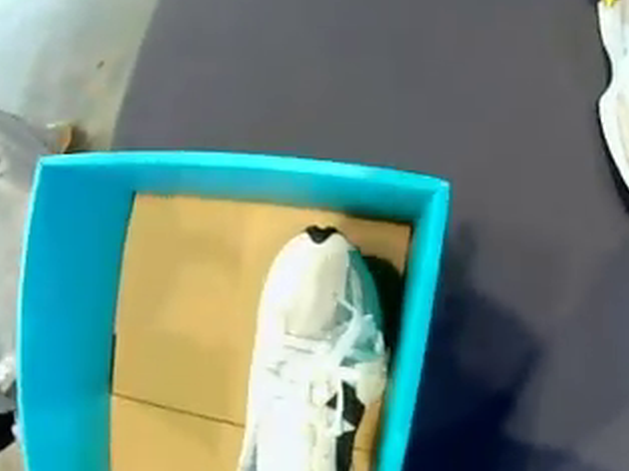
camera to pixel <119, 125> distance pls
43.6 cm

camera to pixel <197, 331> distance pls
38.7 cm

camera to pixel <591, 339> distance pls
33.8 cm

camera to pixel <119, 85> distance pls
132.7 cm

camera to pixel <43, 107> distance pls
140.1 cm

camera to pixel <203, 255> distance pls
39.4 cm

